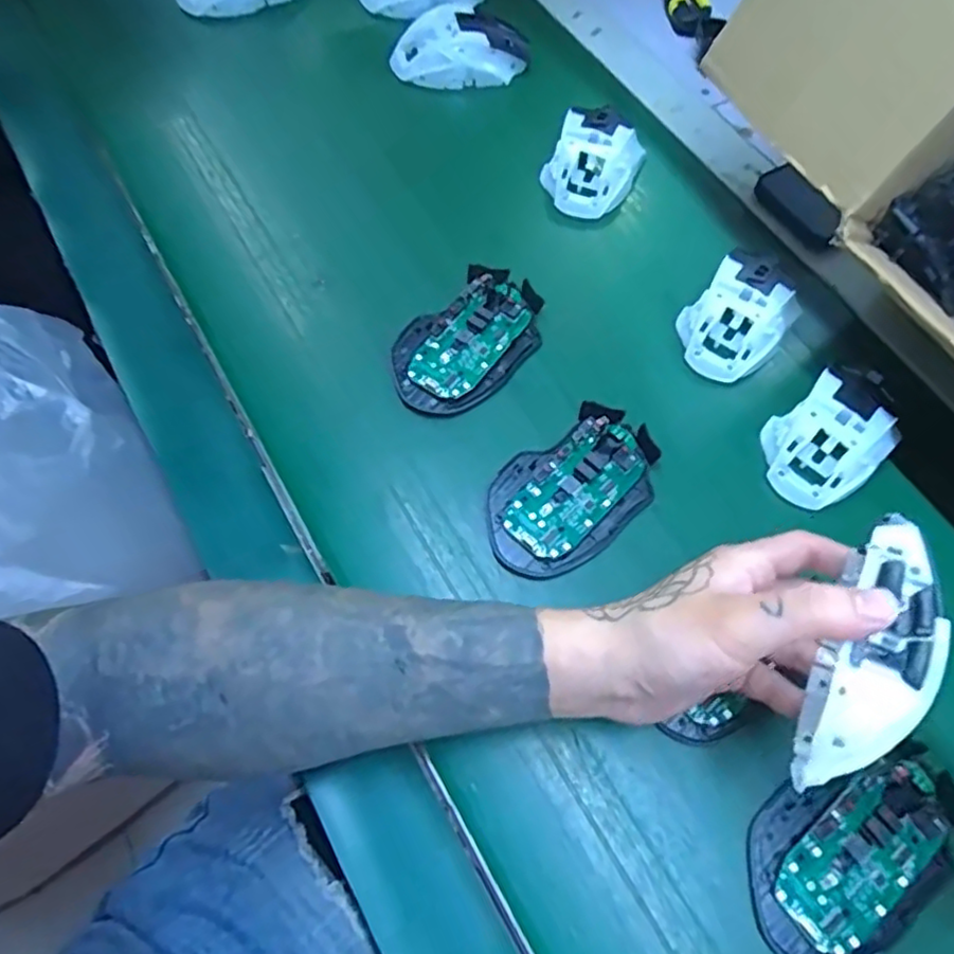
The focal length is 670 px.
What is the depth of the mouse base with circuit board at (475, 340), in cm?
44.2
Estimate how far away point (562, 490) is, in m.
0.388
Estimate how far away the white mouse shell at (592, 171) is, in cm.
52.1
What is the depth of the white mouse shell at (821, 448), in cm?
41.9
